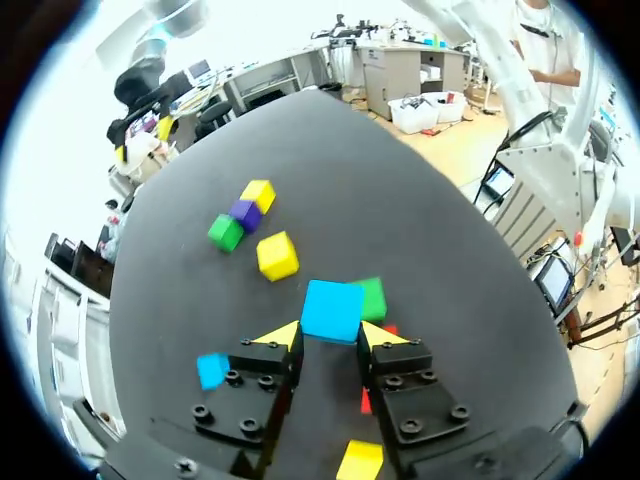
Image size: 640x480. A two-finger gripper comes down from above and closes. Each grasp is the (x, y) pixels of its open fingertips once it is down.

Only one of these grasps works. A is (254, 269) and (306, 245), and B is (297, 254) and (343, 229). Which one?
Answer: A

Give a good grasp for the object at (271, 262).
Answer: [[258, 271], [304, 250]]

